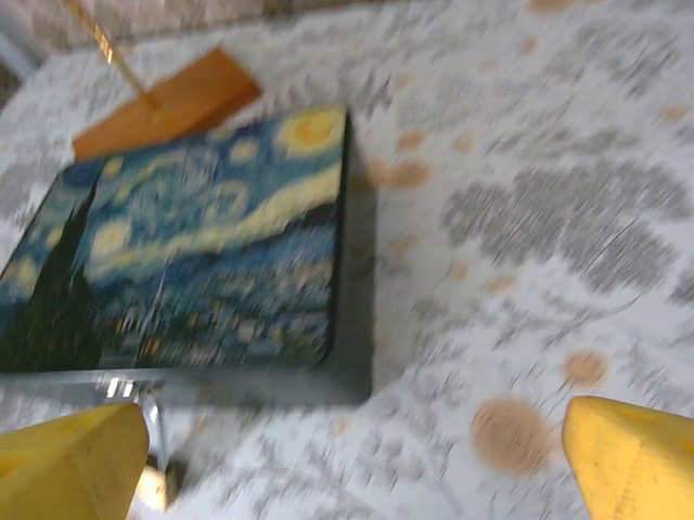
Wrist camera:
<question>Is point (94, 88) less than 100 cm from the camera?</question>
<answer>yes</answer>
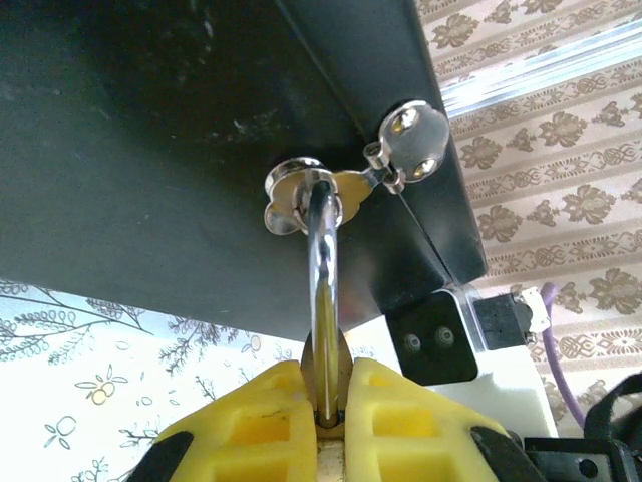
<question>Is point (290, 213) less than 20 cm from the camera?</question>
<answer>yes</answer>
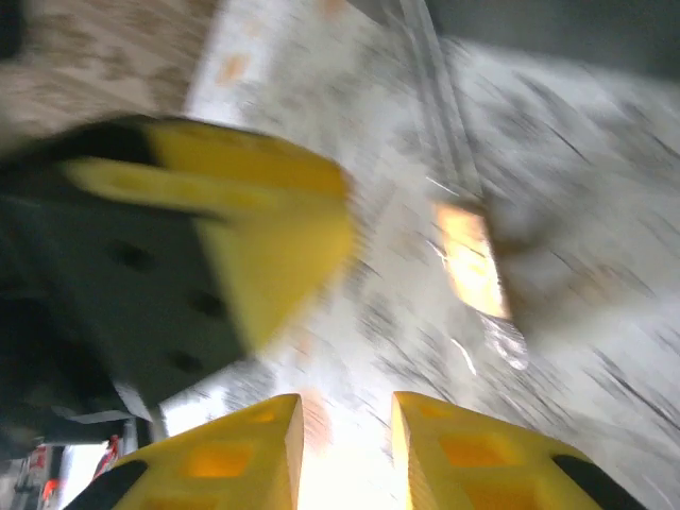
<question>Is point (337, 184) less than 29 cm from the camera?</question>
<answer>yes</answer>
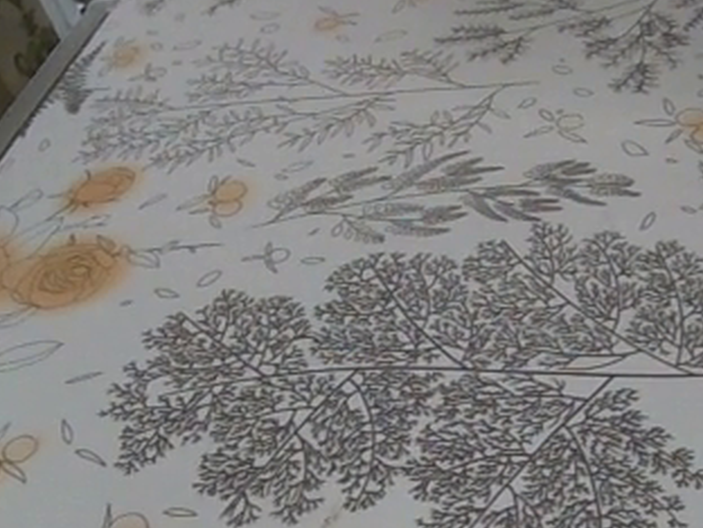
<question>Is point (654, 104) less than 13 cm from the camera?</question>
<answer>no</answer>
